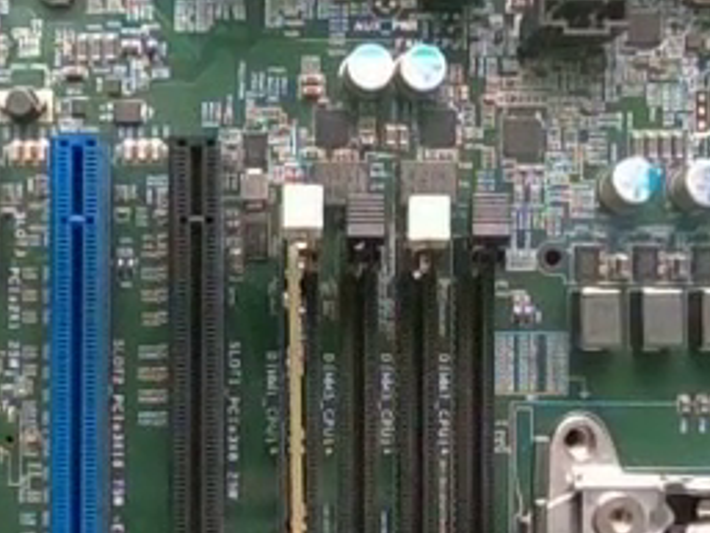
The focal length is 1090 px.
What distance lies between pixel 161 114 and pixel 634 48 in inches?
3.34

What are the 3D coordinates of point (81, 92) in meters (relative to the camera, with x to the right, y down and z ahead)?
(-0.049, -0.031, 0.193)

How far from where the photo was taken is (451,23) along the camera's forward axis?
0.652 ft

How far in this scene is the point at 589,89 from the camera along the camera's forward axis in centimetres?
20.0

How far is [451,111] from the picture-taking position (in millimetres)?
197

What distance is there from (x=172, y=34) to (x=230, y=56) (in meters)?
0.011

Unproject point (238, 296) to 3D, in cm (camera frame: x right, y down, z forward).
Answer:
(-2.1, 0.5, 19.3)

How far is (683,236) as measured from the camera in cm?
20.0

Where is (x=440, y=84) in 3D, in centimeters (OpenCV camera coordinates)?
(1.4, -3.1, 19.0)

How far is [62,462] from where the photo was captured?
0.593 feet

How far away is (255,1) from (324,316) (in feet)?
0.190

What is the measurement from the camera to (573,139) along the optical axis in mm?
199

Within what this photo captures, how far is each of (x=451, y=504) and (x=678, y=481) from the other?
0.128 ft

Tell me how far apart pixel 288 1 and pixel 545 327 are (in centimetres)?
7.4

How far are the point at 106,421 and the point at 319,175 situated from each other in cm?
5.7

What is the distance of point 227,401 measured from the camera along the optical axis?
192mm

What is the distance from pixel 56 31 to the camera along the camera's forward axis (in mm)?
193

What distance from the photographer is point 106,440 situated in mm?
187
